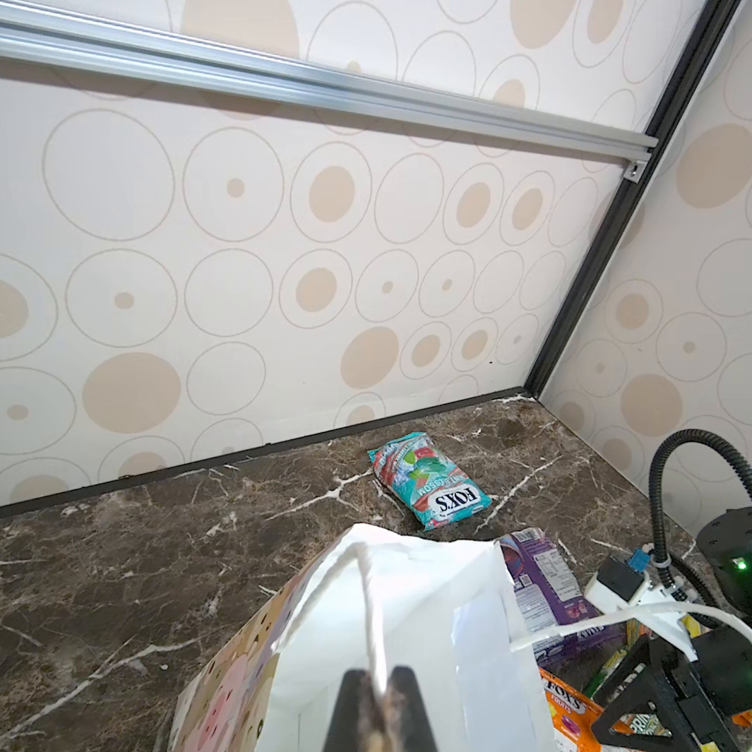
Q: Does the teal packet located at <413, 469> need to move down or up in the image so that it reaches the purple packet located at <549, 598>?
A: down
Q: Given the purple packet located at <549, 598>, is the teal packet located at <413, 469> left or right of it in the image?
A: left
